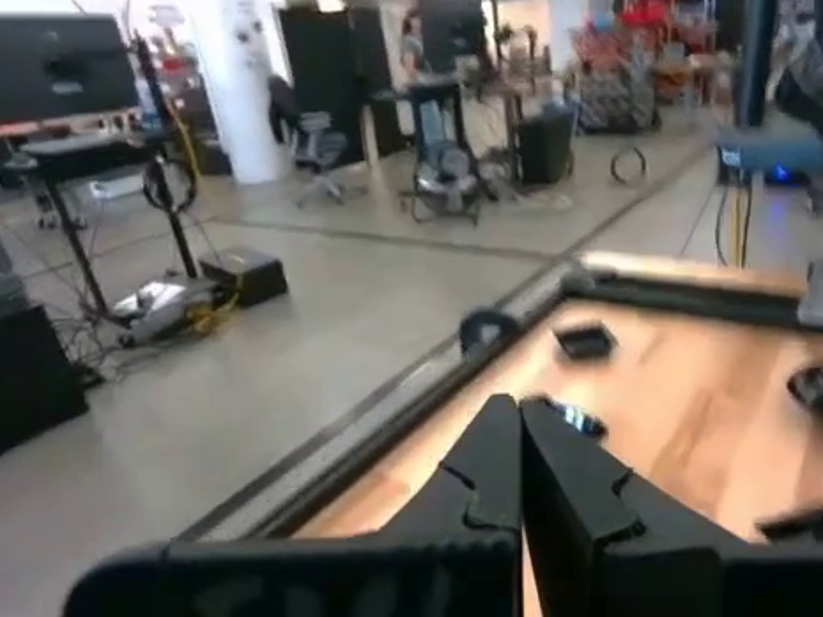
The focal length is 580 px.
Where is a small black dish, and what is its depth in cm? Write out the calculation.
Position in the image: (586, 342)
Endpoints: (561, 348), (613, 337)
Size in pixels = √((613 − 561)² + (348 − 337)²) = 53 px
Physical size ≈ 6.1 cm
Depth = focal length × physical size / size in pixels = 580 × 6.1 / 53 = 66.8 cm
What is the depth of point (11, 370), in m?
2.155
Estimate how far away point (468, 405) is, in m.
0.583
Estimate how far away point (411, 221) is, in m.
4.426
